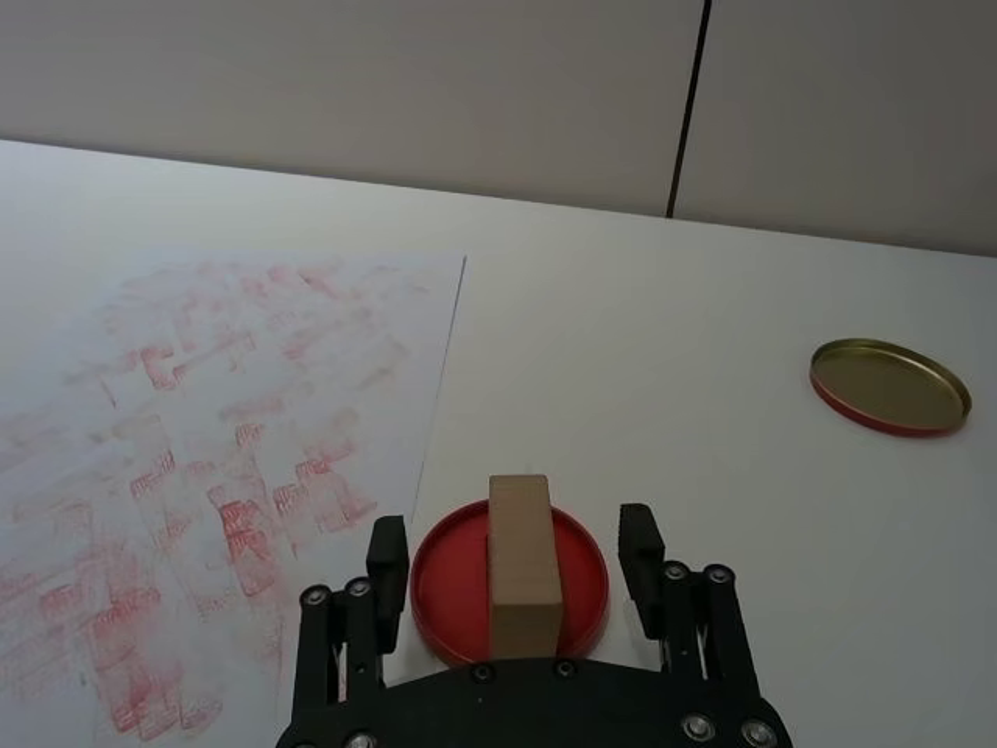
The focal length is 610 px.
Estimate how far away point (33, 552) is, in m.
0.208
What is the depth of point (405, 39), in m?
0.420
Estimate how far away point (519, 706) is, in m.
0.102
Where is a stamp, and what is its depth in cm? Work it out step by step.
Position in the image: (521, 561)
Endpoints: (490, 568), (558, 566)
Size in the image = sqrt((558 - 490)^2 + (568 - 566)^2) = 68 px
Real size ≈ 1.7 cm
Depth = focal length * real size / size in the image = 610 * 1.7 / 68 = 15.2 cm
